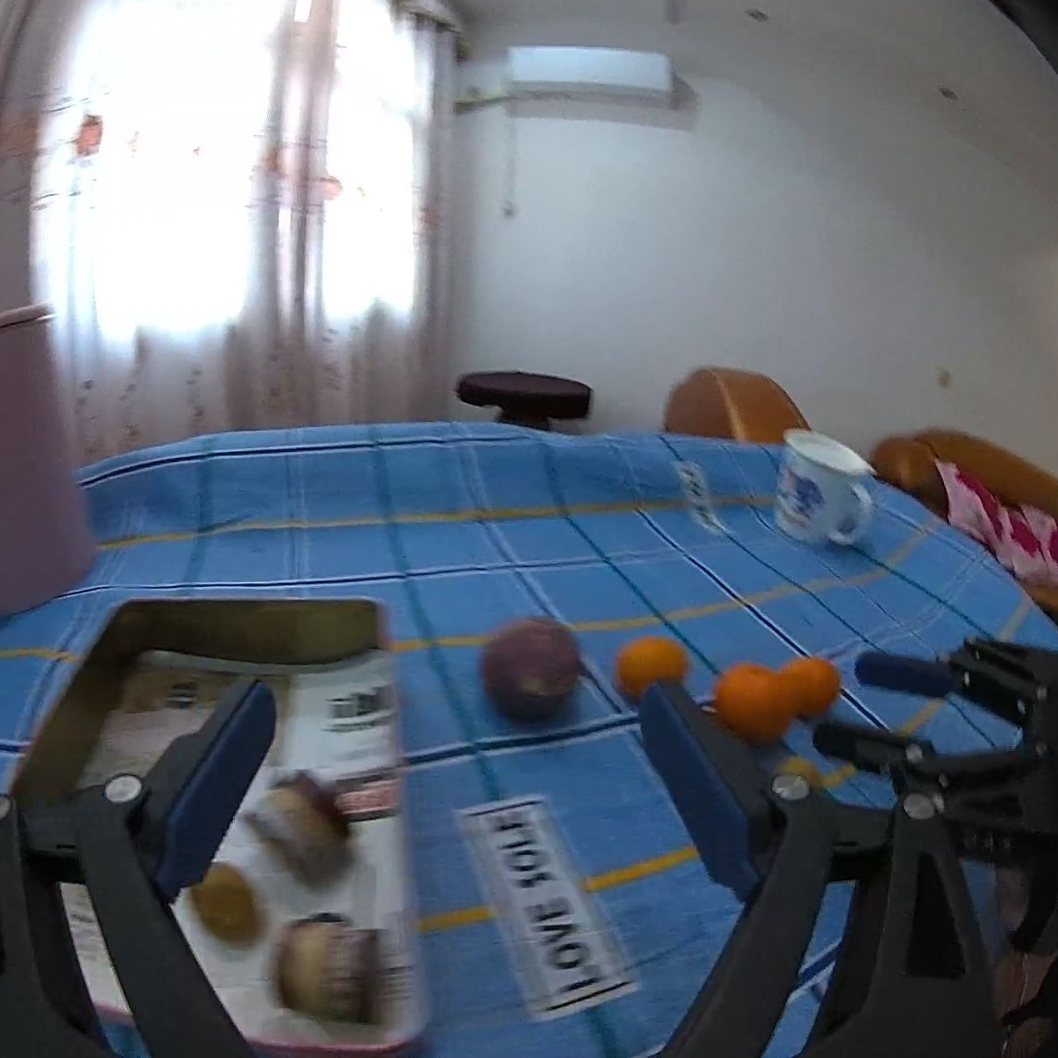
[request] To check whether a tray fits between them, you run a ruler from the mug at [823, 504] toward the purple fruit at [532, 658]. Which way in the picture does it point, left or right?
[reply] left
[request] To push the mug at [823, 504] away from the purple fruit at [532, 658], which side of the mug at [823, 504] does my hand go on, left or right, from the camera's view?
[reply] left
[request] Would the mug at [823, 504] take up more of the picture if it were relocated to the purple fruit at [532, 658]'s position?
[reply] yes
